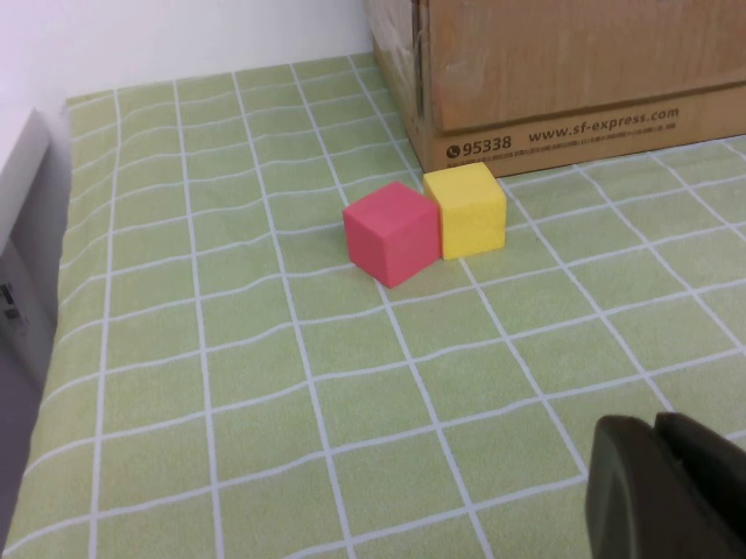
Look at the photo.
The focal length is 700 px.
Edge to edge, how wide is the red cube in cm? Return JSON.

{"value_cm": 5.8}

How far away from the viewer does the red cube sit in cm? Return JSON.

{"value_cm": 36.0}

